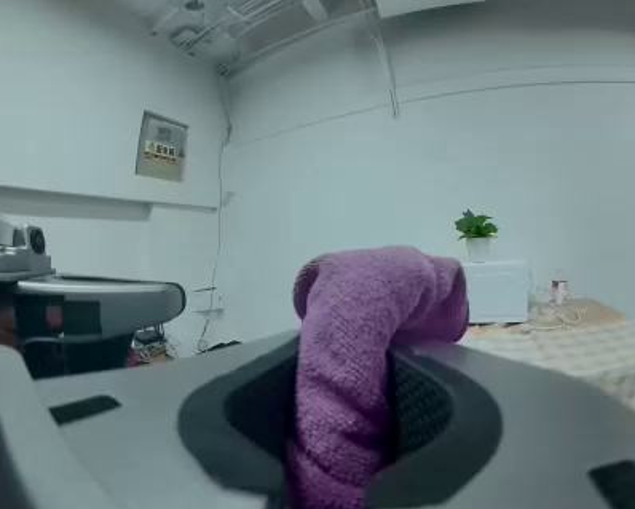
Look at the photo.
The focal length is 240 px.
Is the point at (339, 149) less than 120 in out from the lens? Yes.
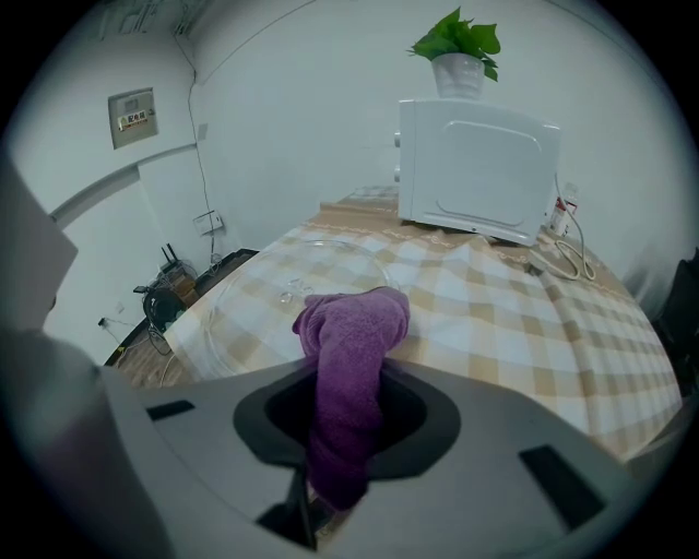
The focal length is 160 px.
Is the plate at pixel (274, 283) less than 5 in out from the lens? No.
